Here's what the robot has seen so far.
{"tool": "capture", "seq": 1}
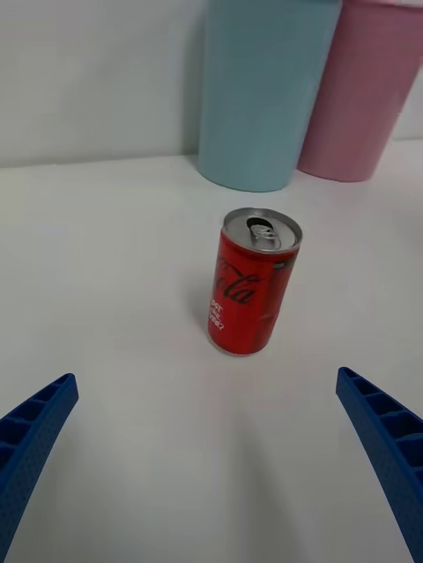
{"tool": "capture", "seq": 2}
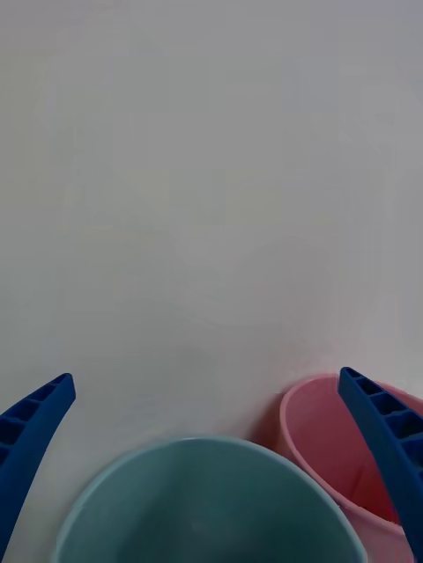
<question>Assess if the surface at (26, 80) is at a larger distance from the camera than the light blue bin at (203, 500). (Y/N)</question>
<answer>N</answer>
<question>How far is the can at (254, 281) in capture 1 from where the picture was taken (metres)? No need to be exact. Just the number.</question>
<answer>0.22</answer>
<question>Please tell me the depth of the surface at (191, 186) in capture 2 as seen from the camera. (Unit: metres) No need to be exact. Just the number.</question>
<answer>0.19</answer>
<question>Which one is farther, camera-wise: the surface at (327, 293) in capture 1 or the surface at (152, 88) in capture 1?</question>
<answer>surface at (152, 88) in capture 1</answer>
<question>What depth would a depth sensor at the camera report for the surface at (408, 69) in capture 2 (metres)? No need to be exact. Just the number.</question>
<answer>0.26</answer>
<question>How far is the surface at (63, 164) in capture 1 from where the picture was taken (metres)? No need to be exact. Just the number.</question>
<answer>0.51</answer>
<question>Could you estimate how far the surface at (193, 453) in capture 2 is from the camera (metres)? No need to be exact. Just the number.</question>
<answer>0.24</answer>
